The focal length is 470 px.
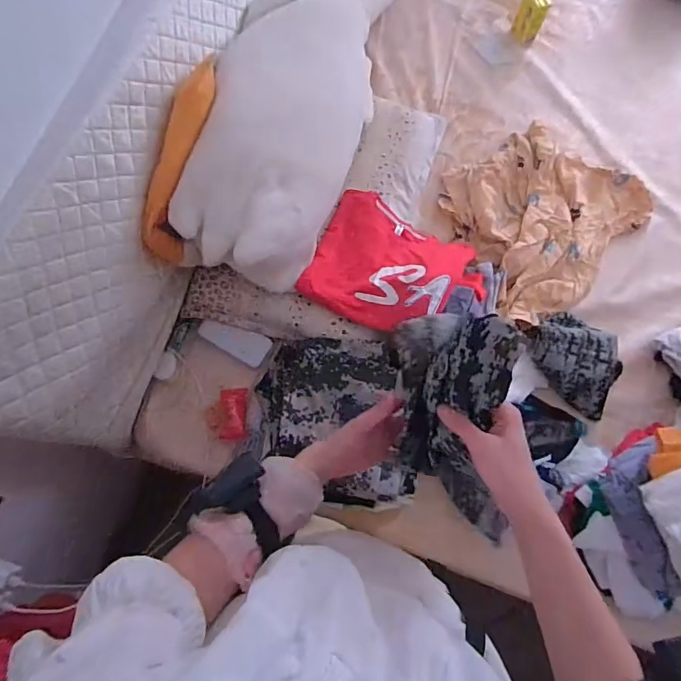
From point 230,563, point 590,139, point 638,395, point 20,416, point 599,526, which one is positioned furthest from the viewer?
point 590,139

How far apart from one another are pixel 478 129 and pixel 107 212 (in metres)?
0.885

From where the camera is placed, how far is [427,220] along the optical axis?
3.663ft

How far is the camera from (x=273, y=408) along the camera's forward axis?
3.054ft

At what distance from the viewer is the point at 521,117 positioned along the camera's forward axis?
1.180 metres

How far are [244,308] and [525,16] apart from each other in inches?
40.60

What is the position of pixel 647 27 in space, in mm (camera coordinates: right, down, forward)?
(810, -827, 1250)

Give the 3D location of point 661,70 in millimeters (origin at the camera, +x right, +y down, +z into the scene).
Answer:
(843, -711, 1245)

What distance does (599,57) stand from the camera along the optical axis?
125.6 centimetres

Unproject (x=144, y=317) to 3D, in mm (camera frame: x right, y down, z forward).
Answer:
(-376, -45, 895)

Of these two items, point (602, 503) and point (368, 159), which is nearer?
point (602, 503)

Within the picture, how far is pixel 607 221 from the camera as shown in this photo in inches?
43.74

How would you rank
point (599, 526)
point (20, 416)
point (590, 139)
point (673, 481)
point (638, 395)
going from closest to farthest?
point (20, 416) → point (673, 481) → point (599, 526) → point (638, 395) → point (590, 139)

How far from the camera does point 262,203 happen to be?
816 mm

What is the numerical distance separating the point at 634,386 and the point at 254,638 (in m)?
0.983

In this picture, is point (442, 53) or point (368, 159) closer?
point (368, 159)

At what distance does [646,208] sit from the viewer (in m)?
1.111

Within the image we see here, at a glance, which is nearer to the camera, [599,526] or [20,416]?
[20,416]

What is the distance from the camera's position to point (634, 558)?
83.0cm

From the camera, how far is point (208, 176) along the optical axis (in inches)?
31.97

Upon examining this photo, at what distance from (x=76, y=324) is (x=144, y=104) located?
0.378 m

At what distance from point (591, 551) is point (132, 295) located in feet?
3.126

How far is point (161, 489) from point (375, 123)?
98.4 centimetres
